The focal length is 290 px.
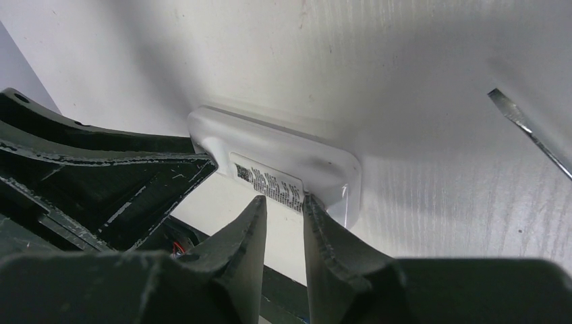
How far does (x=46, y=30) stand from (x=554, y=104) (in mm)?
478

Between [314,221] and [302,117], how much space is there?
0.066 meters

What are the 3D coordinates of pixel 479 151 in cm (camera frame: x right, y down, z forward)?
(7.0, -0.5, 10.4)

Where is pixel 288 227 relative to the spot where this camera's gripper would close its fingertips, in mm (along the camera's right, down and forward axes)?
(3, 30, 73)

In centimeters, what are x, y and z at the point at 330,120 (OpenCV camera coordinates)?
(2.1, -2.1, 14.1)

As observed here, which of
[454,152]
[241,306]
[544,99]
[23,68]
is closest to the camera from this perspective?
[241,306]

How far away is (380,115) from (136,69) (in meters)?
0.217

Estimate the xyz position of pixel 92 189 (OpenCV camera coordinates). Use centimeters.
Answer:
(-10.6, 1.4, 15.8)

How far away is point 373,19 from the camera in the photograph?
104mm

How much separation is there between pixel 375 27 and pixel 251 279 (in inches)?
3.74

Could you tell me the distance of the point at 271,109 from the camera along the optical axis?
0.164m

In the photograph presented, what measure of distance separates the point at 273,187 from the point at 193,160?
2.30 inches

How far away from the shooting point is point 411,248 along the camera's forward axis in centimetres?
15.1

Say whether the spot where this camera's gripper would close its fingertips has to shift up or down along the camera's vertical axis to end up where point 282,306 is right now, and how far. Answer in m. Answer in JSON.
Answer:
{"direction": "down", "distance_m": 0.140}

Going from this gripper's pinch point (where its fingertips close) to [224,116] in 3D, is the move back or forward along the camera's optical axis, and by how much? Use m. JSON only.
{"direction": "forward", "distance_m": 0.040}

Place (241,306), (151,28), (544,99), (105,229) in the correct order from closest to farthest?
(241,306) < (544,99) < (105,229) < (151,28)

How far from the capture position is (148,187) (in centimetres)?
17.4

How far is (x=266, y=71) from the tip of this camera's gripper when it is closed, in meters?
0.067

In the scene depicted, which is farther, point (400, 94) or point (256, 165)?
point (256, 165)

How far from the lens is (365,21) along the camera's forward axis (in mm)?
107

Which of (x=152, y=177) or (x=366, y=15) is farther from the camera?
(x=152, y=177)

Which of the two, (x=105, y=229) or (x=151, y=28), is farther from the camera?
(x=151, y=28)

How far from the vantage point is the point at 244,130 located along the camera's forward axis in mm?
169

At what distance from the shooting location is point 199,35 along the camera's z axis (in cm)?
17.1

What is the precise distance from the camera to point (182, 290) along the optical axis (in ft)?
0.124

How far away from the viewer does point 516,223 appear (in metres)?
0.109

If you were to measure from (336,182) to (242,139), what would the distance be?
0.062 m
